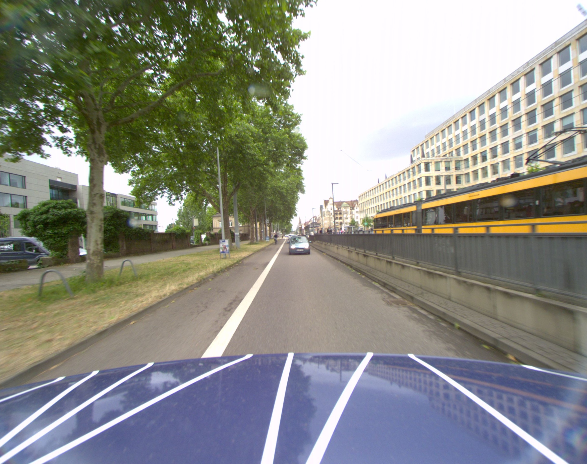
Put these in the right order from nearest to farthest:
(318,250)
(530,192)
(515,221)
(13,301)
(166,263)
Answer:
(13,301), (530,192), (515,221), (166,263), (318,250)

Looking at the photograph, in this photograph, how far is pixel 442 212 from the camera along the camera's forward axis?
799 inches

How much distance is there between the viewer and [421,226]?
19996 mm

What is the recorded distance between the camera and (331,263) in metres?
12.6

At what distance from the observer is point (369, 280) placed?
25.1 ft

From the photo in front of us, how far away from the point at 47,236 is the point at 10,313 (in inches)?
537

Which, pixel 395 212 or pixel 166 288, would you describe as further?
pixel 395 212

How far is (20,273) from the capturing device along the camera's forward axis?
1262cm

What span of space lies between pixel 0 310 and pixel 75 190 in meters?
69.0

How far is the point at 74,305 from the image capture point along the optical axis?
5.77 meters

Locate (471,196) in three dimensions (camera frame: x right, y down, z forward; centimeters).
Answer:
(1071, -214, 1424)

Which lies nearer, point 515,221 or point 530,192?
point 530,192

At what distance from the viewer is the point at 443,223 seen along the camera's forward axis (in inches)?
669

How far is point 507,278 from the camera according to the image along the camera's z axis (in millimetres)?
3394

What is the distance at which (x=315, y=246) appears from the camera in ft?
84.2

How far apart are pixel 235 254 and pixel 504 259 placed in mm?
17485

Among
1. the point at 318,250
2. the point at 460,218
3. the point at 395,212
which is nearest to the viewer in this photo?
the point at 460,218

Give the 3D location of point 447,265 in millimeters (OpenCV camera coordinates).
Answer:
(3096, 668, 4725)

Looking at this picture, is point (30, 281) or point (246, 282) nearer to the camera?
point (246, 282)

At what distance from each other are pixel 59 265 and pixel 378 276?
63.2 ft

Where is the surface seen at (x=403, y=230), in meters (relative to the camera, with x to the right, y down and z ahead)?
(10.65, -0.13, 22.85)

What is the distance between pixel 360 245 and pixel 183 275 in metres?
7.79

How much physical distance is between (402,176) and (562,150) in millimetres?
35228
